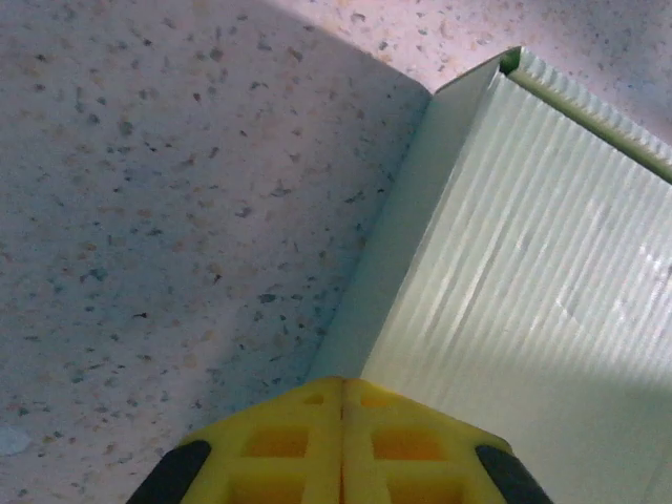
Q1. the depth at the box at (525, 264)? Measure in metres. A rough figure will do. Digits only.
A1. 0.10

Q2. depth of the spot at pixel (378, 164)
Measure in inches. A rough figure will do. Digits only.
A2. 5

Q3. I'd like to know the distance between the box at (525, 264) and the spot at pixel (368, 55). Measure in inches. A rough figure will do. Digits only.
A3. 3

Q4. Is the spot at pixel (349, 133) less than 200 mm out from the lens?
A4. Yep

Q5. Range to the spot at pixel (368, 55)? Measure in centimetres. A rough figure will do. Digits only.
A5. 12

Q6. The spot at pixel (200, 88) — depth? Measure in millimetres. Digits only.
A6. 103

